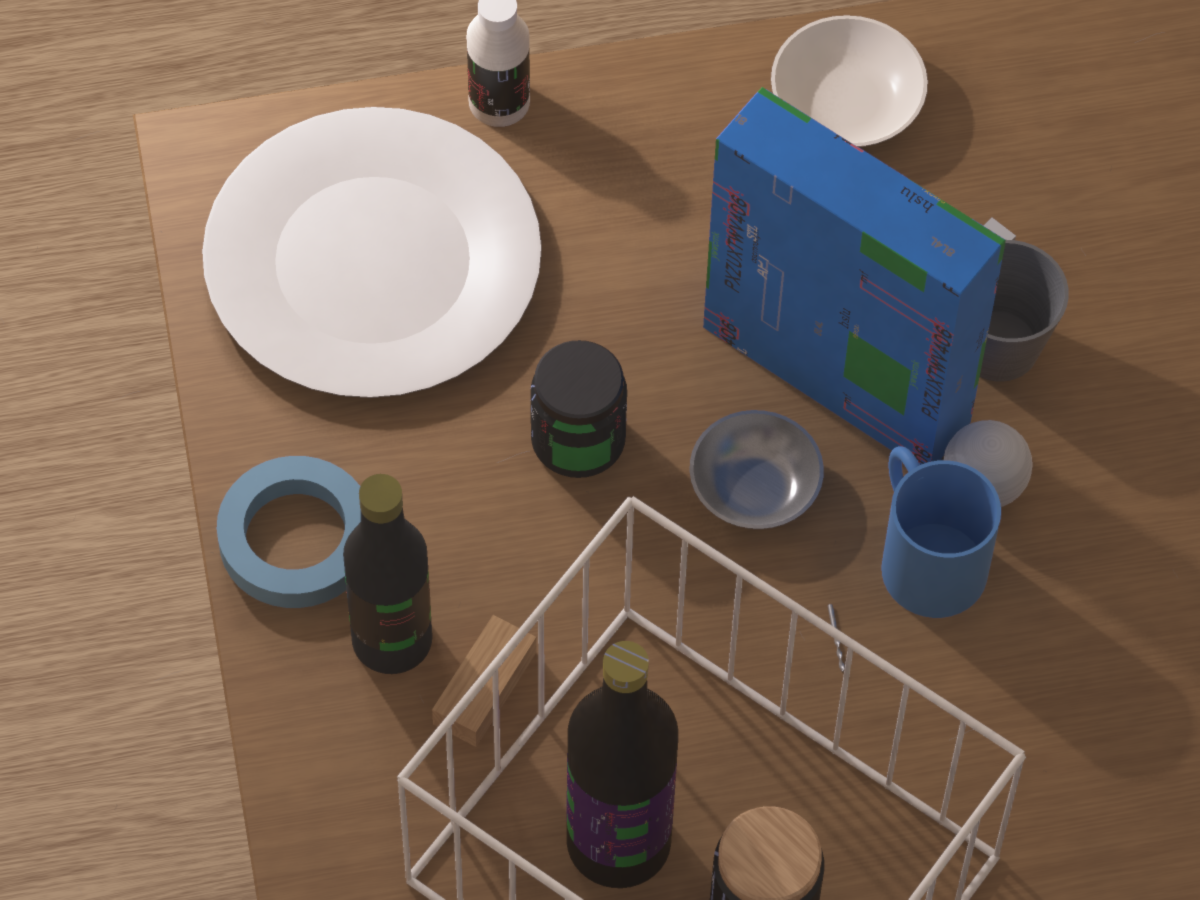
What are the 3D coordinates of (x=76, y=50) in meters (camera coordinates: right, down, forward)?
(-0.551, -0.420, 4.209)

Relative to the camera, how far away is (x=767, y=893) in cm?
273.1

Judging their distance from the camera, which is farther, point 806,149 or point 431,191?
point 431,191

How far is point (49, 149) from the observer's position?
13.615 ft

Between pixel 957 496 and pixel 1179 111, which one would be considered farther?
pixel 1179 111

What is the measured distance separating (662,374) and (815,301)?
17.9 cm

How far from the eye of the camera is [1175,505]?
119.11 inches

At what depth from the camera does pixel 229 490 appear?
117.92 inches

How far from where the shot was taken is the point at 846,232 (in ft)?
9.306

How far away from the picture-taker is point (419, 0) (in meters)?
4.244

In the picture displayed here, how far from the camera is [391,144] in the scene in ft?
10.356

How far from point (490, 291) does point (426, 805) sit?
1.407ft

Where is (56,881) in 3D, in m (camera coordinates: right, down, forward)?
(-0.512, 0.406, 3.764)

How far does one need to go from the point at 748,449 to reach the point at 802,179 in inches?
10.88

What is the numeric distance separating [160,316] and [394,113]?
0.947 meters

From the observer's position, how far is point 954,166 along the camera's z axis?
3167mm
